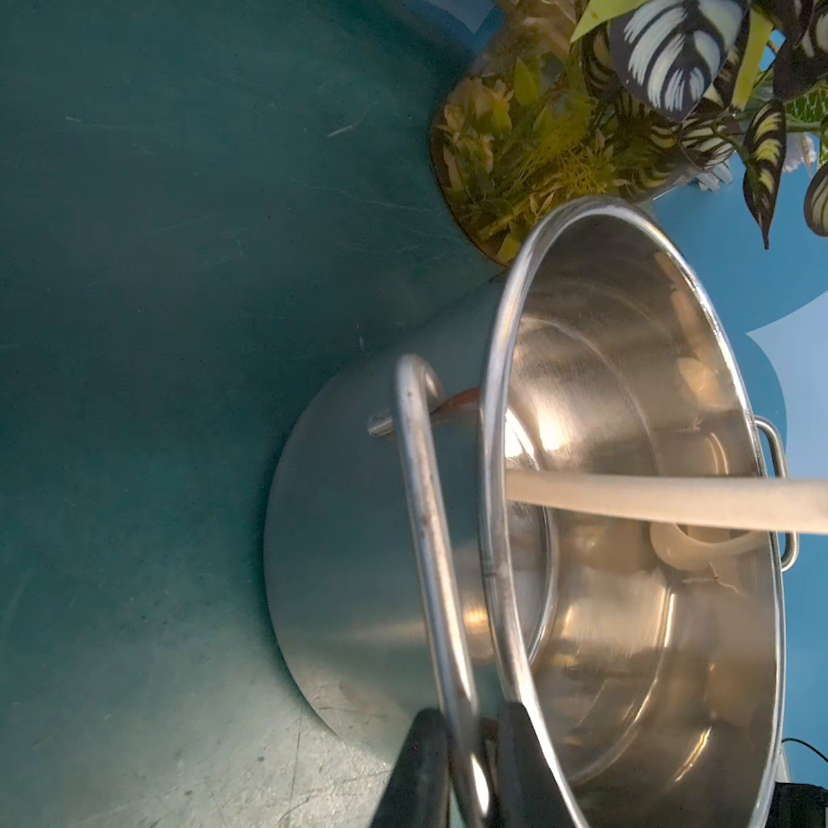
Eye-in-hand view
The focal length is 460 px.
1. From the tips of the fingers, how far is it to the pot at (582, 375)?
around 23.2 centimetres
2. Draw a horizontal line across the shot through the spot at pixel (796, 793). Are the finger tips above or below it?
above
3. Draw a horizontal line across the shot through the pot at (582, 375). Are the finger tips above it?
no
